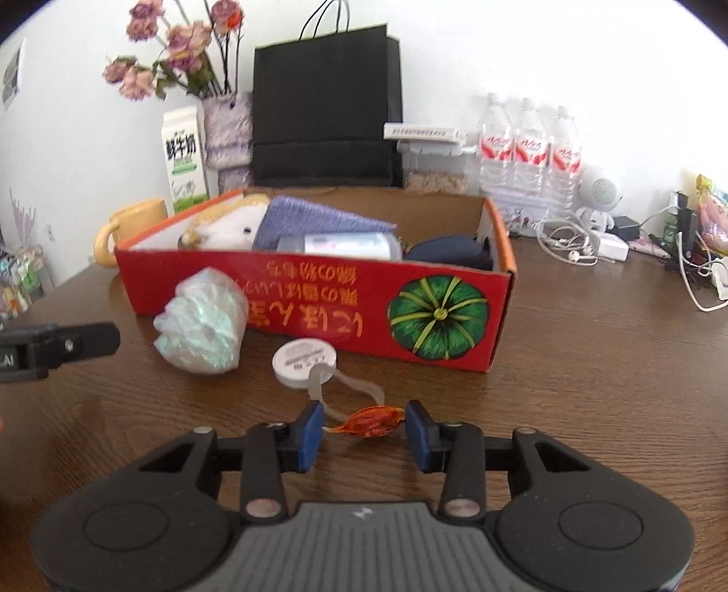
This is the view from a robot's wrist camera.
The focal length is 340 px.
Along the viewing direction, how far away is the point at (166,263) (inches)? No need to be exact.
9
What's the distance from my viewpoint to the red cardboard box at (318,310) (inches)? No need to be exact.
9
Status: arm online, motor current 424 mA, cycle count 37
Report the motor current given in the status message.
424 mA
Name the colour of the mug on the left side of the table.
Yellow
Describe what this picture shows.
A gripper holds a small orange-red item with a pale loop above a dark wooden table, with a red cardboard box of assorted objects behind it and a black paper bag, flowers and plastic bottles at the back.
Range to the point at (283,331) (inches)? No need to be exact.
9
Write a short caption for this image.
Gripper at work on a cluttered table
